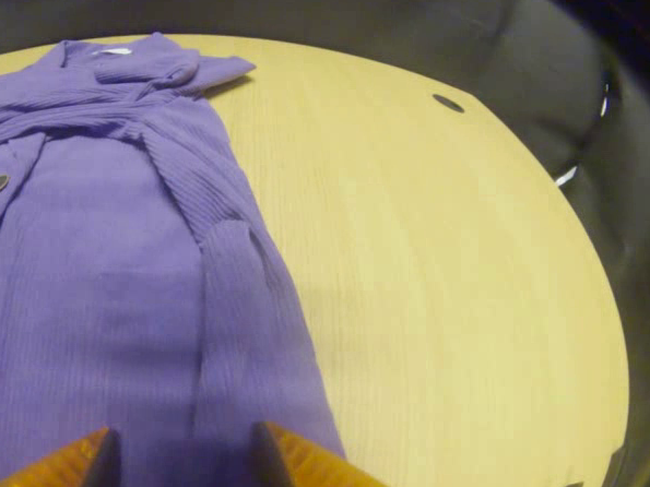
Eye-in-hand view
depth order the point at (105, 123) vs the point at (156, 351) - farther ... the point at (105, 123)
nearest to cam (the point at (470, 319)|the point at (413, 370)) ... the point at (413, 370)
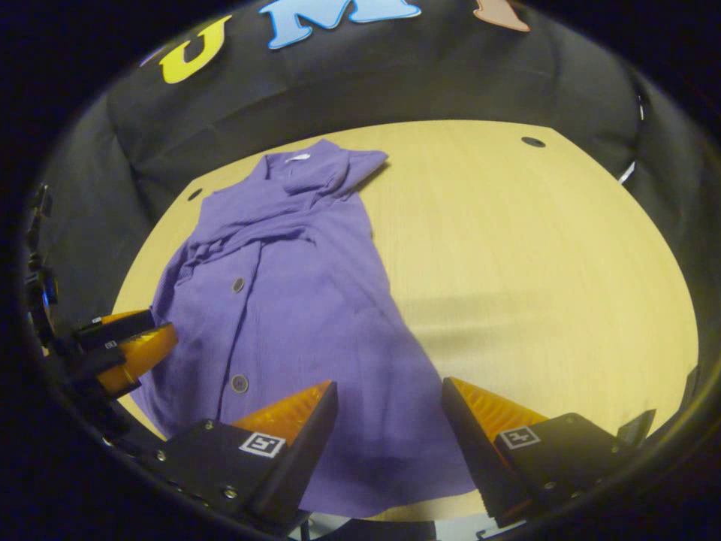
depth order the point at (375, 451) vs the point at (347, 196) - farther ... the point at (347, 196)
nearest to cam (the point at (408, 433)|the point at (505, 190)) ... the point at (408, 433)
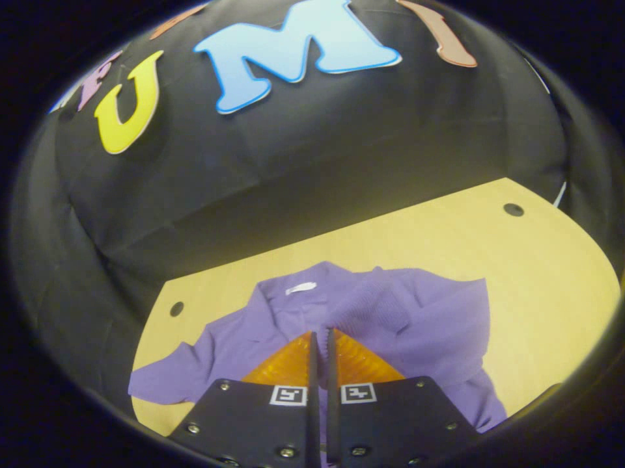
depth order the point at (442, 251) vs the point at (170, 302) - farther ... the point at (170, 302)
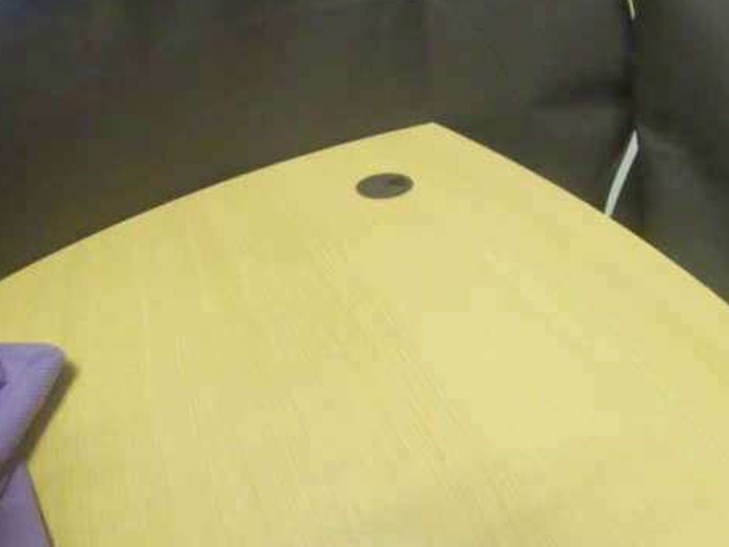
depth order the point at (385, 31) vs the point at (593, 121) - farther ... the point at (593, 121)
